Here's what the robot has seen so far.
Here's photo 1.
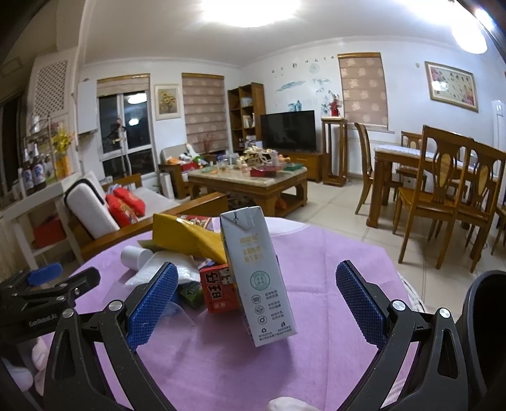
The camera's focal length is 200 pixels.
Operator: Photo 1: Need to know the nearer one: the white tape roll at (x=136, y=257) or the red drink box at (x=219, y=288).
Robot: the red drink box
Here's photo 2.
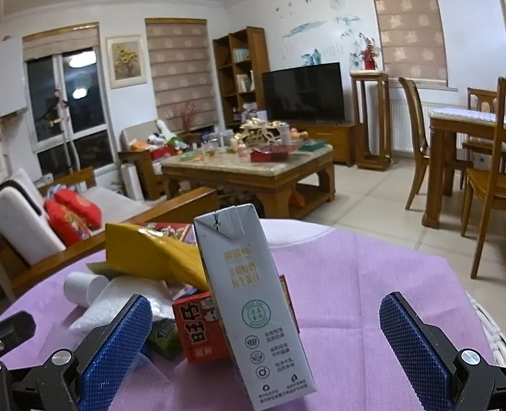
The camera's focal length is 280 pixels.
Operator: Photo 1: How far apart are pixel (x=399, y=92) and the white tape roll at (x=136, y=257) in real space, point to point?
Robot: about 3.67 m
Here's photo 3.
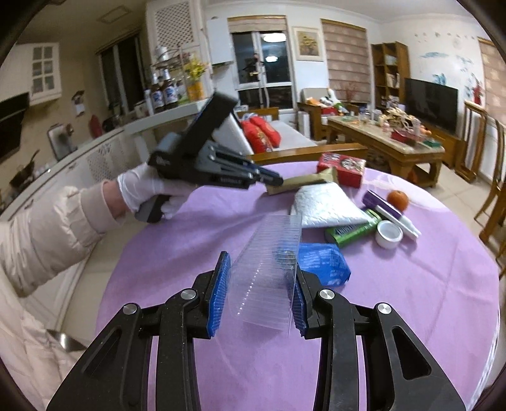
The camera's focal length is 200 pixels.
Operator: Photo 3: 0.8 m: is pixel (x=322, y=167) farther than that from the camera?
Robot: nope
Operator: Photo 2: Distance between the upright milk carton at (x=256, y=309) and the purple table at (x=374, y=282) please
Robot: about 0.16 m
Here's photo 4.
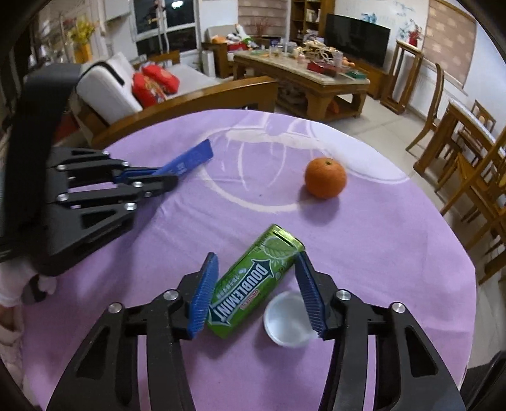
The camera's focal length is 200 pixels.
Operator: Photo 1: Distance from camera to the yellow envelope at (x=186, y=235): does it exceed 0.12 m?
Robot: yep
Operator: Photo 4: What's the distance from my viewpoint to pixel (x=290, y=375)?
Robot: about 0.09 m
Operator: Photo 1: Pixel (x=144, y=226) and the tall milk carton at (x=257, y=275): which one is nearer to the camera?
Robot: the tall milk carton at (x=257, y=275)
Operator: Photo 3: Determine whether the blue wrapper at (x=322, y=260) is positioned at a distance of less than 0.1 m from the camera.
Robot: nope
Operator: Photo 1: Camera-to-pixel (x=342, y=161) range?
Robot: about 2.89 m
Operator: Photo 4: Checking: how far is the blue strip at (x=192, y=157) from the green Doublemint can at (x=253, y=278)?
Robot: about 0.13 m
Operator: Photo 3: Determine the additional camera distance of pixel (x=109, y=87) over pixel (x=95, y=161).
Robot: about 0.37 m
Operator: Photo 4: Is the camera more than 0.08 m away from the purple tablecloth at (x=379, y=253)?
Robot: yep
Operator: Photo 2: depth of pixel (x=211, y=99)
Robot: about 4.27 m
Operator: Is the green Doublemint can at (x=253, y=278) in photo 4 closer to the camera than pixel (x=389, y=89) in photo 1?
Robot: yep
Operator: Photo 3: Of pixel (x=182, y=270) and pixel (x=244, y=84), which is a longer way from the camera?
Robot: pixel (x=244, y=84)
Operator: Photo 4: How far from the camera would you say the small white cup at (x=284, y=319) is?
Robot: about 0.11 m
